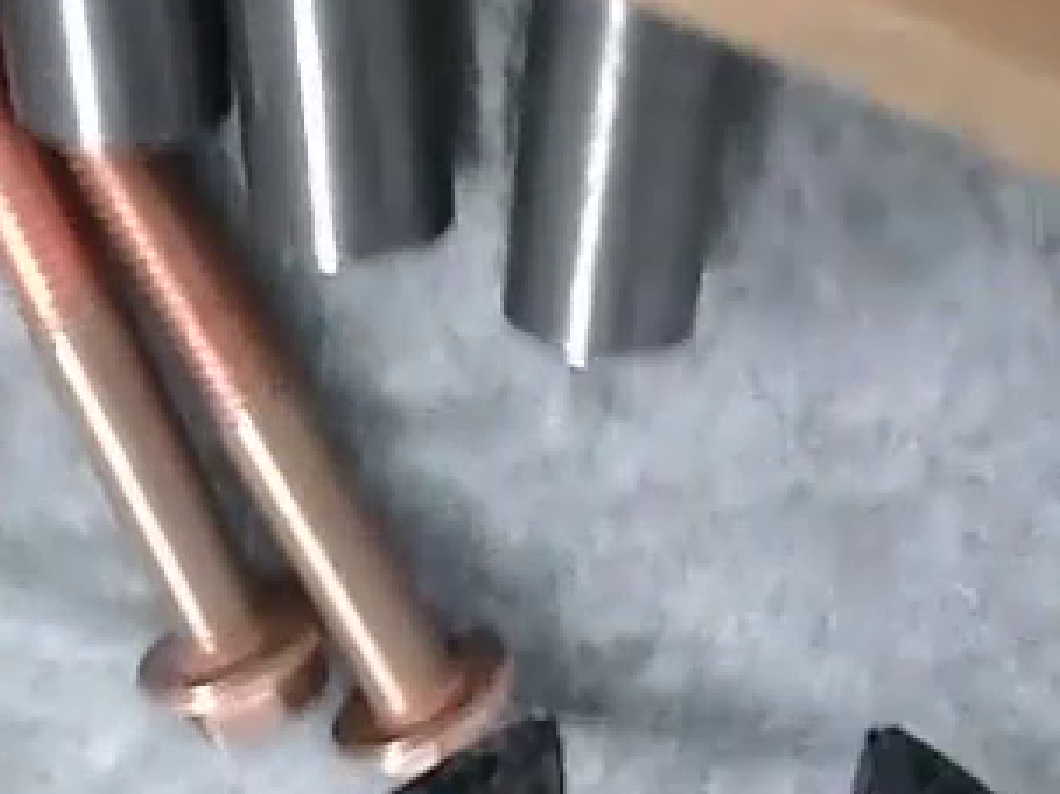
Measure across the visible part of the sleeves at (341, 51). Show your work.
Actual size ≈ 2.0 cm
Edges: (234, 62), (464, 39)
Size in pixels = √((464 - 234)² + (62 - 39)²) = 231 px
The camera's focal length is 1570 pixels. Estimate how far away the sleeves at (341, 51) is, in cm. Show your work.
Depth = focal length · actual size / size in pixels = 1570 · 2.0 / 231 = 13.6 cm
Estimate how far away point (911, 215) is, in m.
0.152
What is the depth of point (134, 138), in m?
0.135
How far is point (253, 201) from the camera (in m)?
0.138
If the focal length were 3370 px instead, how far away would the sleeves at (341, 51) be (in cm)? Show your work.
Depth = focal length · actual size / size in pixels = 3370 · 2.0 / 231 = 29.2 cm
